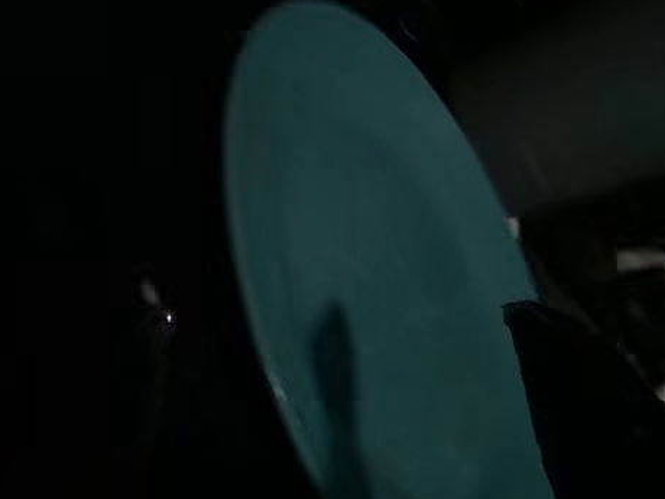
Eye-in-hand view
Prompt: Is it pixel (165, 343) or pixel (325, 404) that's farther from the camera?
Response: pixel (325, 404)

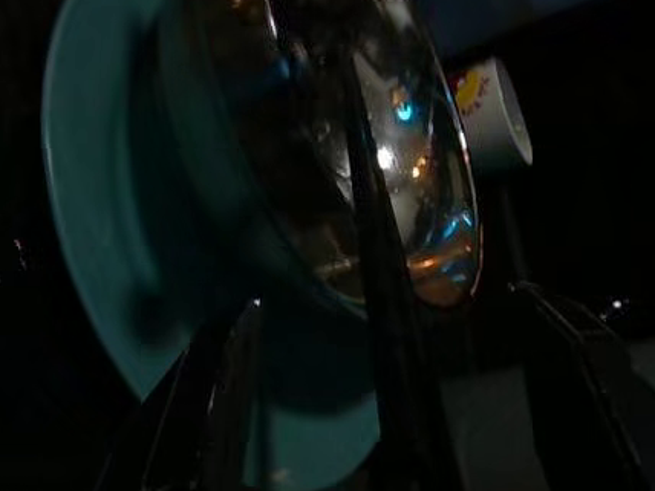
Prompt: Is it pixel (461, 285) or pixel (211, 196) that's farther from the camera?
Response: pixel (461, 285)

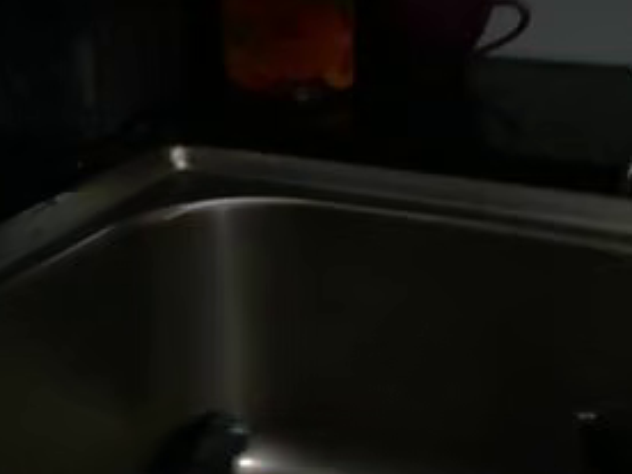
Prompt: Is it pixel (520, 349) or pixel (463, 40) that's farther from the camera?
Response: pixel (463, 40)

